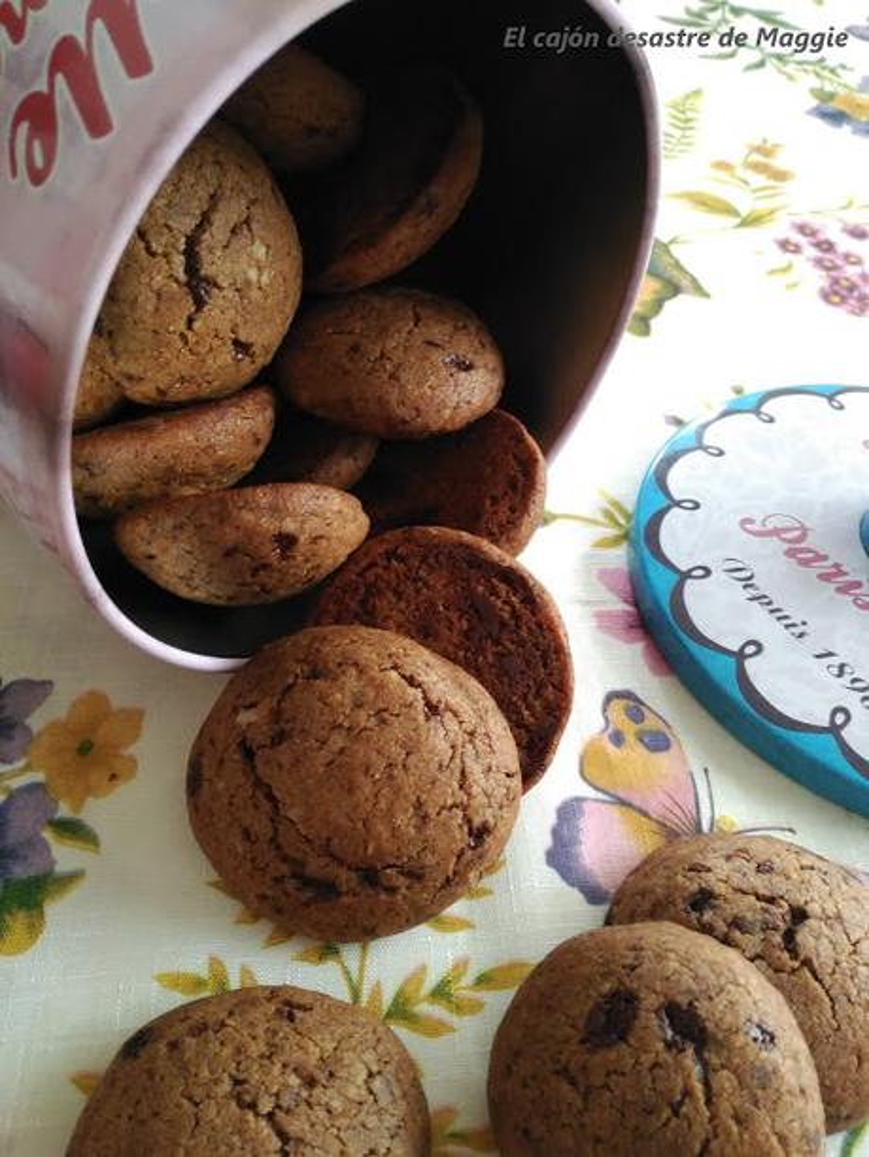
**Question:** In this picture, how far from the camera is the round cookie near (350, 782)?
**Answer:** It's roughly 27.9 centimetres from the lens.

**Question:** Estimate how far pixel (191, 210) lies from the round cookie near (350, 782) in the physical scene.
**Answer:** Roughly 9.9 centimetres.

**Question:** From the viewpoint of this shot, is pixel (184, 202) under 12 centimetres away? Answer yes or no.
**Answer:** no

